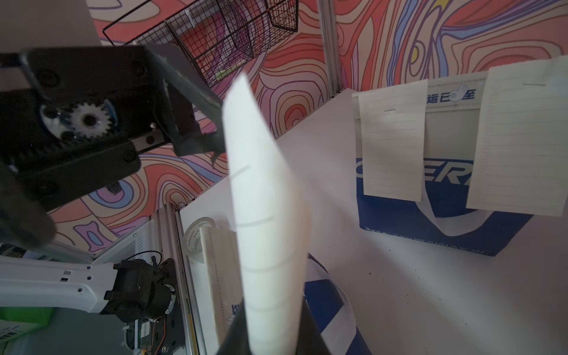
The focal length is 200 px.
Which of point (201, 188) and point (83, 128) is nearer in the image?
point (83, 128)

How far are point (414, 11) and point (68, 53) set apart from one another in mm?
597

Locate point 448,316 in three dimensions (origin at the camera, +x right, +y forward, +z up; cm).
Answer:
(26.1, 29.8, -19.5)

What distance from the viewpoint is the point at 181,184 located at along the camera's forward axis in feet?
2.209

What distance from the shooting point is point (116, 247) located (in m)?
0.653

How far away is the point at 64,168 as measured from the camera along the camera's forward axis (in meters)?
0.106

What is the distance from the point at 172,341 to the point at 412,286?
0.467 m

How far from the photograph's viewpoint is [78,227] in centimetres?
58.6

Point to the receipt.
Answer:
(264, 214)

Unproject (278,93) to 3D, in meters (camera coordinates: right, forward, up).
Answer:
(0.012, 0.679, 0.266)

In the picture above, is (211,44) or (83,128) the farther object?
(211,44)

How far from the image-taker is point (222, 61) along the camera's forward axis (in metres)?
0.525

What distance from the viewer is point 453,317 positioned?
295mm

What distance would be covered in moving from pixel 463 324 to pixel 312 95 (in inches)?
26.94

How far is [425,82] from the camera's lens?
224 mm

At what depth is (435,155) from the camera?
25.4 centimetres

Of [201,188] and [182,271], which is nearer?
[182,271]

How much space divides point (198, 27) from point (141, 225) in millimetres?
590
